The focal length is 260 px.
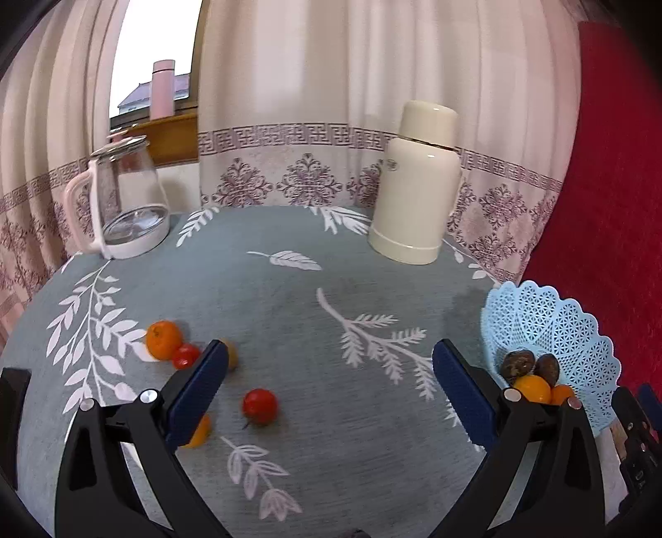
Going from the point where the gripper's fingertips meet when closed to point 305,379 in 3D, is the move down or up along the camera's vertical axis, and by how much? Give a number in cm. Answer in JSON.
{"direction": "down", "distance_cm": 5.8}

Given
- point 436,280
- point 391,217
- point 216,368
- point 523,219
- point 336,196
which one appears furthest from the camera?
point 523,219

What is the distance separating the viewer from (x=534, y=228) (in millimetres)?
716

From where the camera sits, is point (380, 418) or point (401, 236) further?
point (401, 236)

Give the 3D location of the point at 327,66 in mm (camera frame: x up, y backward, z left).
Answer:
(425, -403, 3)

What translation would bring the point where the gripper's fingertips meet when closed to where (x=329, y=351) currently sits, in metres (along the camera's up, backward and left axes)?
(-0.040, -0.100, -0.002)

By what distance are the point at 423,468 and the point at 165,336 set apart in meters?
0.24

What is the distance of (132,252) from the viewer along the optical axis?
32.8cm

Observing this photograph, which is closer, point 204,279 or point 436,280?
point 204,279

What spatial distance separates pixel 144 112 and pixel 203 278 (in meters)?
0.59

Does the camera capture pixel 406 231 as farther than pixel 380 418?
Yes

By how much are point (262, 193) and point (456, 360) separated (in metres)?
0.55

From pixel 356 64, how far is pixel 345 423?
61.7 centimetres

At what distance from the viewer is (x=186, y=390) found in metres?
0.07

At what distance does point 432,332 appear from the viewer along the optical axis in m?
0.26

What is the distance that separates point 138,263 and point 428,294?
0.43 m

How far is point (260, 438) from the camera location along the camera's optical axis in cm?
15.4

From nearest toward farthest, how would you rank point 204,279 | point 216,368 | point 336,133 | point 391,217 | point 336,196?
point 216,368 < point 204,279 < point 391,217 < point 336,133 < point 336,196

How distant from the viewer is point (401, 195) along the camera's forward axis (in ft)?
1.13

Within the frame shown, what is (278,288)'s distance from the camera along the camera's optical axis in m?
0.30

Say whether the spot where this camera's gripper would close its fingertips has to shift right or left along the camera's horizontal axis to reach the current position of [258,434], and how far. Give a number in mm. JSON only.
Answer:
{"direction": "left", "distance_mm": 52}

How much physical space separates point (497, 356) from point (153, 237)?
521 mm

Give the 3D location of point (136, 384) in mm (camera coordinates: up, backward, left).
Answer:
(-103, -165, 174)

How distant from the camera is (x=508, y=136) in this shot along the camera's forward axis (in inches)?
20.85

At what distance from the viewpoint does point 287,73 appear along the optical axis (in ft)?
1.35

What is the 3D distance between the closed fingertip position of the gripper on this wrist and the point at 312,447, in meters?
0.10

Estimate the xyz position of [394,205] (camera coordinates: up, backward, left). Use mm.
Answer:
(97, -357, -97)
